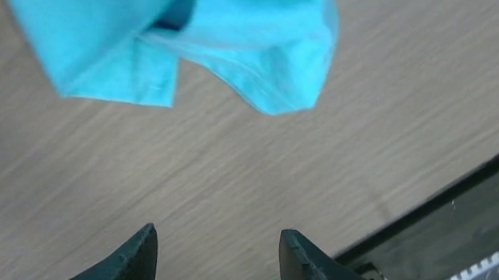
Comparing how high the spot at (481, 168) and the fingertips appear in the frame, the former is higher.
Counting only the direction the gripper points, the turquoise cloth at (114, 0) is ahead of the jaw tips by 3.8 inches.
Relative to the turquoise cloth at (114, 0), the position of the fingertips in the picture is lower.
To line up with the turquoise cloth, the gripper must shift left.
